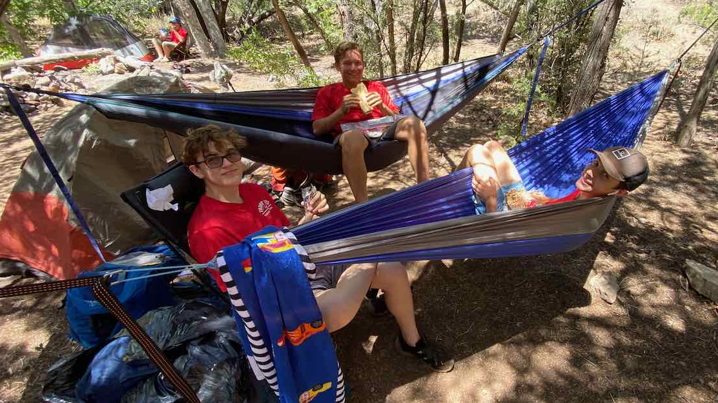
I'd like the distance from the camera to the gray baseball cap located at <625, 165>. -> 1.61 metres
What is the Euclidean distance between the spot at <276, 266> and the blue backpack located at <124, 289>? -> 0.62 metres
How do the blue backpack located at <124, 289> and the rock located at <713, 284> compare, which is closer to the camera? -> The blue backpack
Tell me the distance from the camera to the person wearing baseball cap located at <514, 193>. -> 1.97 metres
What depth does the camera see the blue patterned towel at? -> 1.17 metres
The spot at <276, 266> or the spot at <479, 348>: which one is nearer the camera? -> The spot at <276, 266>
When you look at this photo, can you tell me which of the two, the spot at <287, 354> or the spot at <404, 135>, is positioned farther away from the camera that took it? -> The spot at <404, 135>
